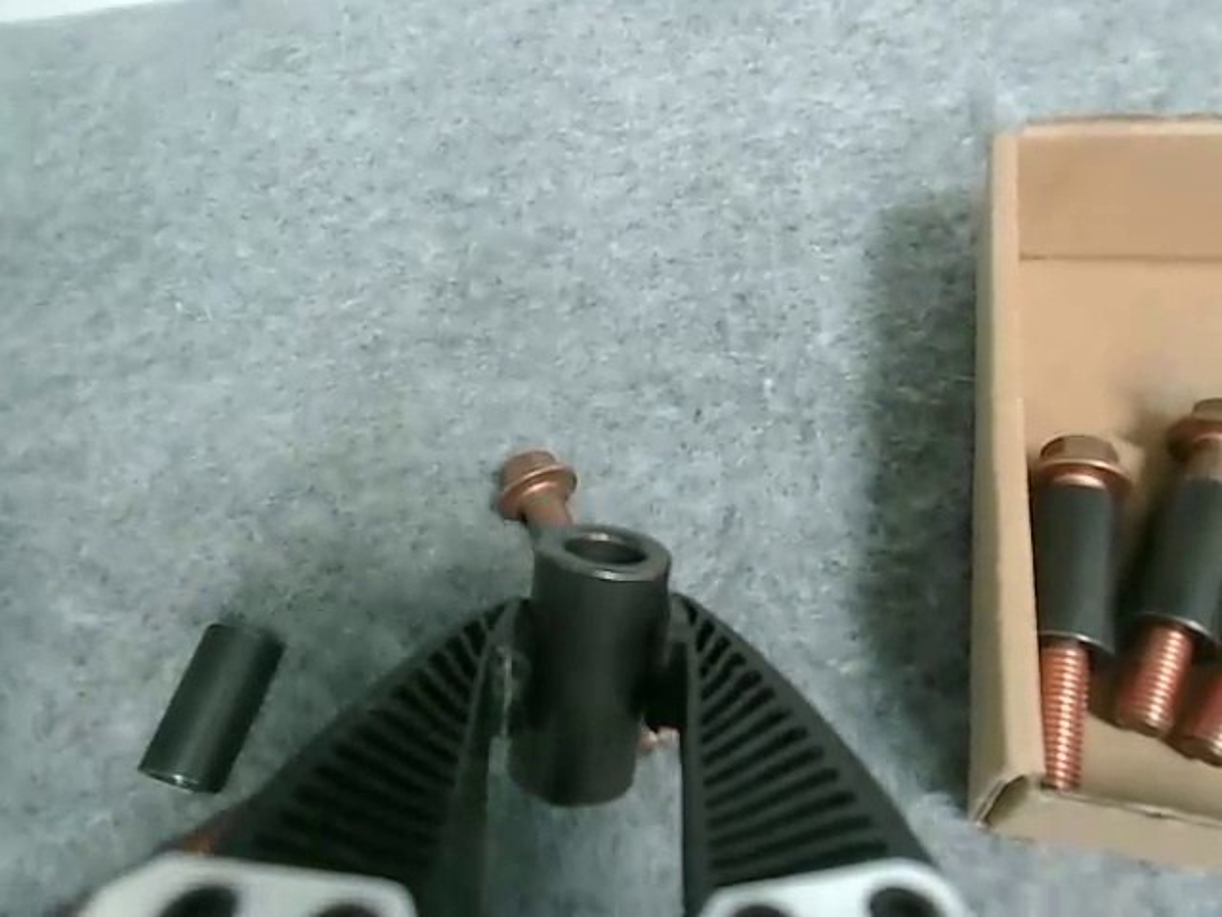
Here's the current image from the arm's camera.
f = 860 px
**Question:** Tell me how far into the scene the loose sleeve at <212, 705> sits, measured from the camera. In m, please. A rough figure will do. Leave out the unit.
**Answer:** 0.19

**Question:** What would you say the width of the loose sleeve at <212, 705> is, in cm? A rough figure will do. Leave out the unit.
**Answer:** 2

